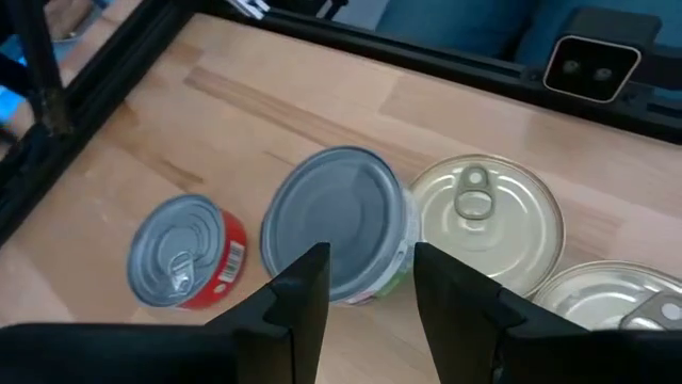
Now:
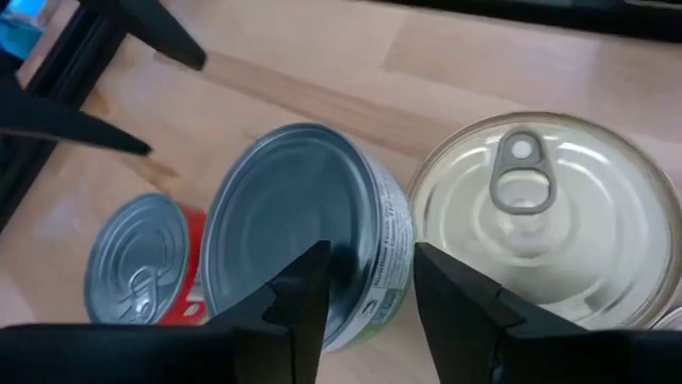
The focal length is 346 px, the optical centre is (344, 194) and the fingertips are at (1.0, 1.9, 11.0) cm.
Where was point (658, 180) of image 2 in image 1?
[552, 203]
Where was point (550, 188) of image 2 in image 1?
[492, 204]
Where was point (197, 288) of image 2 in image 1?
[228, 270]
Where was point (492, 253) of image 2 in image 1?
[454, 243]
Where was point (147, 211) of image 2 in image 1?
[187, 208]
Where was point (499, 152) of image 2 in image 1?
[461, 178]
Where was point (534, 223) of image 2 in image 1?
[480, 225]
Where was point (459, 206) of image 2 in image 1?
[434, 212]
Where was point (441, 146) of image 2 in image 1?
[424, 173]
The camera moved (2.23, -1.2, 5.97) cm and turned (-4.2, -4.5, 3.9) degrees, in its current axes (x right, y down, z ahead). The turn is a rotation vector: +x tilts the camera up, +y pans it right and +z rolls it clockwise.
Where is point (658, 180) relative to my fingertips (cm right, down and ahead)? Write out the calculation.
In image 1: (552, 203)
Lens distortion: small
With the camera's turn undone = (552, 203) rotated by (4.2, 4.5, -3.9) degrees = (591, 162)
Disparity in x = 591 - 658 = -67 px
Pixels from centre = 591 - 344 = 247 px
Depth = (focal length * move right - pixels from centre * move ahead) / disparity = (346 * 2.23 - 247 * 5.97) / (-67) = (771.58 - 1474.59) / (-67) = -703.01 / (-67) = 10.5 cm
Right of the camera ≈ 9.7 cm
Down from the camera ≈ -0.4 cm
Offset = (right, down, depth) - fingertips = (9.7, -0.4, 10.5) - (1.0, 1.9, 11.0) = (8.7, -2.3, -0.5) cm
Between the fingers? no
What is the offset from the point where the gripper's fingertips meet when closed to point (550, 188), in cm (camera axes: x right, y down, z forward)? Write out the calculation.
In image 1: (492, 204)
Lens distortion: small
With the camera's turn undone = (492, 204) rotated by (4.2, 4.5, -3.9) degrees = (525, 167)
Disparity in x = 525 - 550 = -25 px
Pixels from centre = 525 - 344 = 181 px
Depth = (focal length * move right - pixels from centre * move ahead) / disparity = (346 * 2.23 - 181 * 5.97) / (-25) = (771.58 - 1080.57) / (-25) = -308.99 / (-25) = 12.4 cm
Right of the camera = (x - centre x) * depth / focal length = (550 - 344) * 12.4 / 346 = 7.4 cm
Down from the camera = (y - centre y) * depth / focal length = (188 - 194) * 12.4 / 346 = -0.2 cm
Offset = (right, down, depth) - fingertips = (7.4, -0.2, 12.4) - (1.0, 1.9, 11.0) = (6.4, -2.1, 1.4) cm
Between the fingers? no
